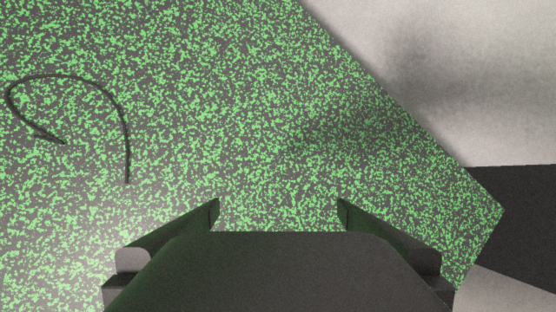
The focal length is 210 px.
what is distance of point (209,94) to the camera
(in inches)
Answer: I'd estimate 9.9 inches.
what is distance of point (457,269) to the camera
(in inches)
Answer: I'd estimate 11.4 inches.
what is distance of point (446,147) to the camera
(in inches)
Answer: I'd estimate 17.3 inches.
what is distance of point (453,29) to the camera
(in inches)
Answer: I'd estimate 10.8 inches.
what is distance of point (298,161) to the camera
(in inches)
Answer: I'd estimate 10.4 inches.
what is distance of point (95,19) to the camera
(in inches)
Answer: I'd estimate 9.3 inches.
